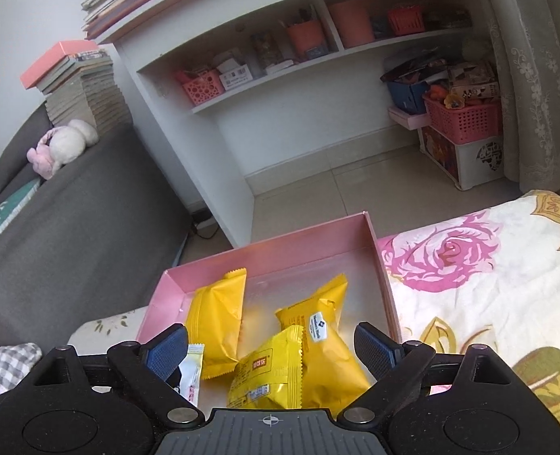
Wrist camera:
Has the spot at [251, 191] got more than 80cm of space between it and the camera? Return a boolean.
True

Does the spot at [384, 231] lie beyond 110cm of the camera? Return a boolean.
False

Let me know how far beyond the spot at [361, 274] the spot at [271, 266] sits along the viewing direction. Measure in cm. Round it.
5cm

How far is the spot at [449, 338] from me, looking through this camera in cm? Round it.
20cm

